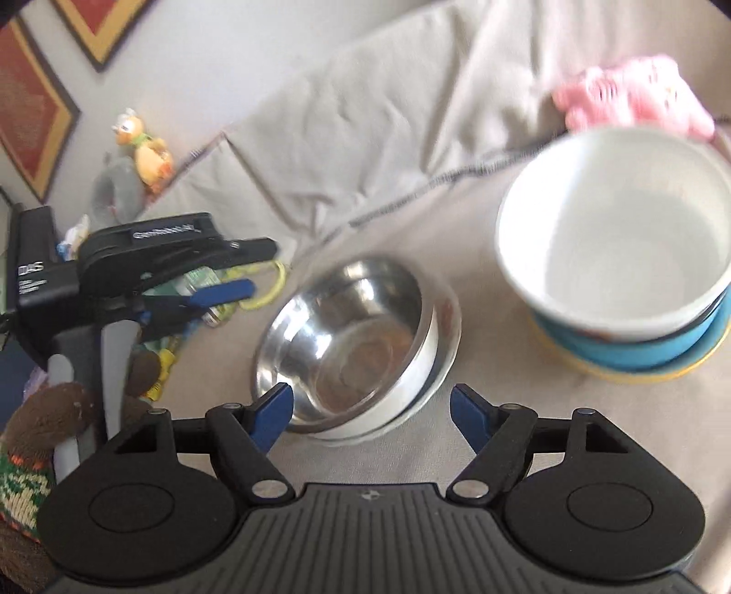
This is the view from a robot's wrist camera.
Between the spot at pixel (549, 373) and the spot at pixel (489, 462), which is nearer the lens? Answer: the spot at pixel (489, 462)
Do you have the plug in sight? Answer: nope
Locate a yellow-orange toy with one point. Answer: (146, 151)
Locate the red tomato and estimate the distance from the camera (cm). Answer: I can't tell, because I don't see any red tomato.
